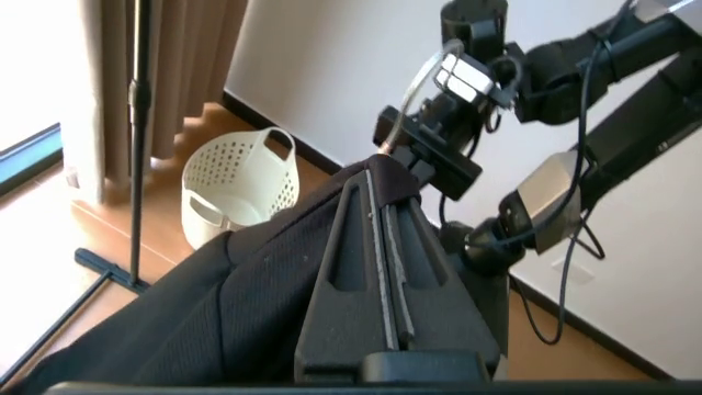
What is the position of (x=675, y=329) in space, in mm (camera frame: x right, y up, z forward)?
(1593, -646, 1707)

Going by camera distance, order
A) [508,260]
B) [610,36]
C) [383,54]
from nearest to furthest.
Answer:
1. [610,36]
2. [508,260]
3. [383,54]

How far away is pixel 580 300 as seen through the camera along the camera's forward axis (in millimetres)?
1805

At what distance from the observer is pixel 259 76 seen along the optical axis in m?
1.665

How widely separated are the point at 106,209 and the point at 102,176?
175 millimetres

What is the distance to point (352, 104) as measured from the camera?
5.250 ft

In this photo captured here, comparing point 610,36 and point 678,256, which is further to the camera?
point 678,256

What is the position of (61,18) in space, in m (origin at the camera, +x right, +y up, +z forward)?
(-0.649, 0.407, 0.802)

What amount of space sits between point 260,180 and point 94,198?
565 millimetres

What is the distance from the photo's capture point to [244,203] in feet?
4.765

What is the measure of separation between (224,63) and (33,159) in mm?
810

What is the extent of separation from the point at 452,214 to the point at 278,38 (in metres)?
1.145

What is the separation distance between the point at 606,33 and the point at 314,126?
144.7 centimetres

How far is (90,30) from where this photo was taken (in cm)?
79.5

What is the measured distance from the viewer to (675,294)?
5.254ft

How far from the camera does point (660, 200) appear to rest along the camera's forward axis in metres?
1.387

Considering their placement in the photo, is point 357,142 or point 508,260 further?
point 357,142

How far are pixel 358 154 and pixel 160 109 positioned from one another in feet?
2.915

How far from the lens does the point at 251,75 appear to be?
1.672m

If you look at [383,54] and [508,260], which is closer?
[508,260]

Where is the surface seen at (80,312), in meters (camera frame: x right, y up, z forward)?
(-0.791, -0.342, 1.043)

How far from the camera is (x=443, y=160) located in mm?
322

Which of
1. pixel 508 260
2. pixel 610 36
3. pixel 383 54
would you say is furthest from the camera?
pixel 383 54
